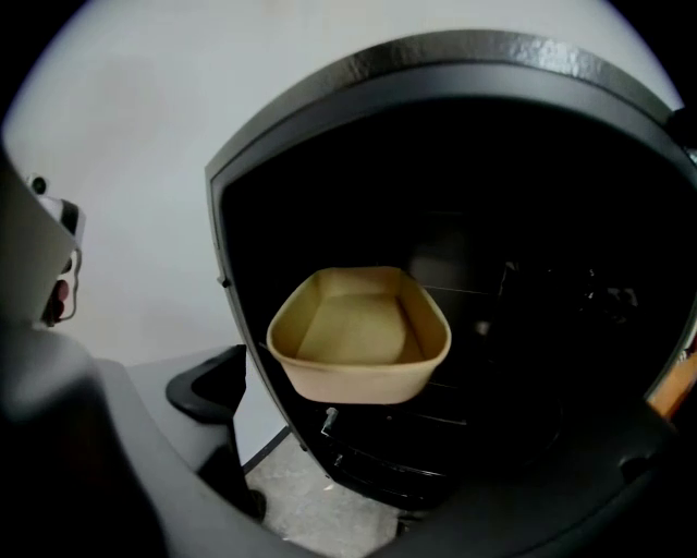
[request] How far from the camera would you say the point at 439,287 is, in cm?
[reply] 31.9
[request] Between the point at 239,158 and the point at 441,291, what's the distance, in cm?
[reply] 37.2
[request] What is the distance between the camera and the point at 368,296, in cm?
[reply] 20.8
